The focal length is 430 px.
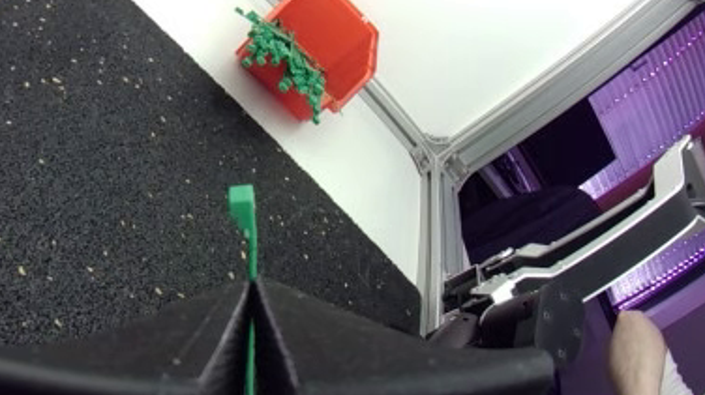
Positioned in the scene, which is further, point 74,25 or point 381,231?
point 381,231

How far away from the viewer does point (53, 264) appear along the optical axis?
0.21 m

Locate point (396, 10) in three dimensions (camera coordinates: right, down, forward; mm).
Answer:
(95, -344, 740)

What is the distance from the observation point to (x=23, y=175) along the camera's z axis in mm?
215

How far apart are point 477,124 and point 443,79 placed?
113 mm

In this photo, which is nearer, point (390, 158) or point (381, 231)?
point (381, 231)

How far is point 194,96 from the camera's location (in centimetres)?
39.8

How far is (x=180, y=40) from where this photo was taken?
1.447 feet

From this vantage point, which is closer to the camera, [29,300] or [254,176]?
[29,300]

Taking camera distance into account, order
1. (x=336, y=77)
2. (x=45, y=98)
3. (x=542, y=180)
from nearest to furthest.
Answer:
1. (x=45, y=98)
2. (x=336, y=77)
3. (x=542, y=180)

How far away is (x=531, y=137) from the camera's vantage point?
6.321ft

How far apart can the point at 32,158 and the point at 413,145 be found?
719mm

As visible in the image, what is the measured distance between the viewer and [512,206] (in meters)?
1.16

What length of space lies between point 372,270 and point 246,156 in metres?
0.20

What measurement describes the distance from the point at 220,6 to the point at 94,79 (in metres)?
0.32

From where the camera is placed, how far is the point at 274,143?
18.44 inches

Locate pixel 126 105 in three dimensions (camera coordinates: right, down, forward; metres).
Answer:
(-0.189, -0.078, 0.318)

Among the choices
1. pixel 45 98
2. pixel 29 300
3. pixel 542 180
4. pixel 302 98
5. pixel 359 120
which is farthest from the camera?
pixel 542 180

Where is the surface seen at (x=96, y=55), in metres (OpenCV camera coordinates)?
(-0.224, -0.129, 0.315)

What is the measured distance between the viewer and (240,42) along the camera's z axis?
547mm

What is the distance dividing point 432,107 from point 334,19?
0.974ft

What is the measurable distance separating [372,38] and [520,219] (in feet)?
2.31

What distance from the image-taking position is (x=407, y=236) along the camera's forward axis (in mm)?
643
